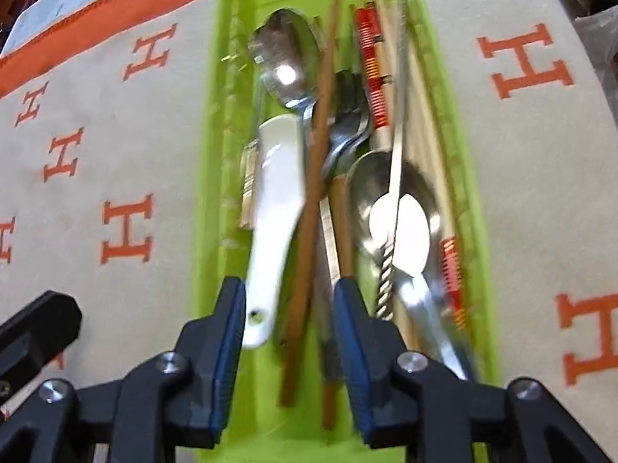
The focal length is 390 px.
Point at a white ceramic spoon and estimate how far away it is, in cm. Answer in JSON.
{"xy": [271, 207], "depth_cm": 18.8}
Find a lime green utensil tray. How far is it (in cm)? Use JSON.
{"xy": [236, 15], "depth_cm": 22.4}
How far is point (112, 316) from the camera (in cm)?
21.2
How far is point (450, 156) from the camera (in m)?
0.153
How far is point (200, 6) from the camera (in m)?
0.281
